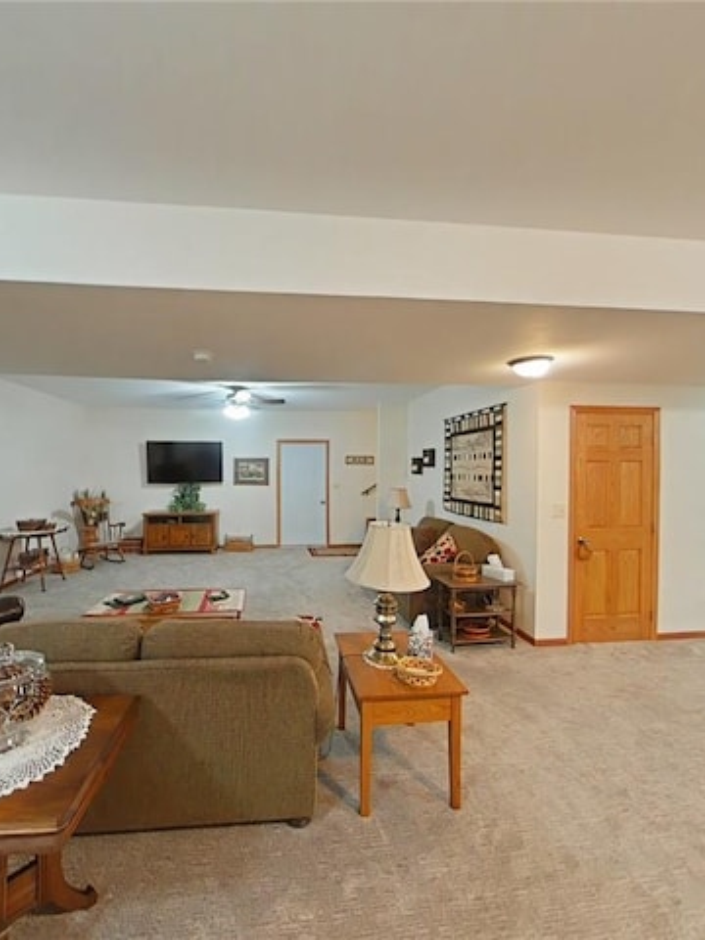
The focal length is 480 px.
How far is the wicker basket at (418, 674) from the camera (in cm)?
210.3
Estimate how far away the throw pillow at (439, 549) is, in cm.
454.7
